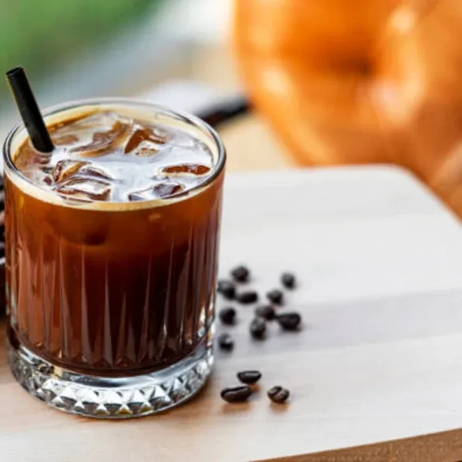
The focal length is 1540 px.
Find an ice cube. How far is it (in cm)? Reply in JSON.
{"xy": [85, 189], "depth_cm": 56.4}
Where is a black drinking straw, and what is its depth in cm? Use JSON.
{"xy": [29, 109], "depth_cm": 58.8}
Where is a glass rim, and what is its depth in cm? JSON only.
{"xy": [116, 205], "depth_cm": 55.3}
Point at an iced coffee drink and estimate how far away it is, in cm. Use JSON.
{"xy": [113, 257], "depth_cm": 56.4}
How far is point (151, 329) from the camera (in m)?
0.58
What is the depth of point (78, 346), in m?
0.58
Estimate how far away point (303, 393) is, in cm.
60.0
